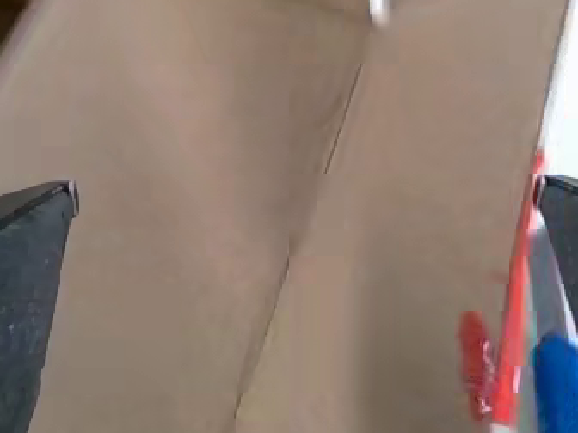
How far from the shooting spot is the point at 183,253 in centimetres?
17.5

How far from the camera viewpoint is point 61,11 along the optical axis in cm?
18.0

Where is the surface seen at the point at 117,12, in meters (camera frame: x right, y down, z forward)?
(-0.048, -0.057, 0.186)

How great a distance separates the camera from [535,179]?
4.52 inches

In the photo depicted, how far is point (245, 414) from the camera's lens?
0.539 feet

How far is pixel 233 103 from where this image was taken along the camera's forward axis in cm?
19.0

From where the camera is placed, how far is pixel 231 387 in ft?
0.544

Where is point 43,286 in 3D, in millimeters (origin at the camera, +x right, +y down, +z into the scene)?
(-33, 9, 91)

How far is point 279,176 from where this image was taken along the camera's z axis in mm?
188

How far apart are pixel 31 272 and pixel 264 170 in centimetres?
10.7

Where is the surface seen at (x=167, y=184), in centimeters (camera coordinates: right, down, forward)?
(-3.2, -0.9, 17.9)

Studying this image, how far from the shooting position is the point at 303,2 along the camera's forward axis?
0.201m

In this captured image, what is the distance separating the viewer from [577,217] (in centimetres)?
9.3

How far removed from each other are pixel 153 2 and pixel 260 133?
0.049 metres
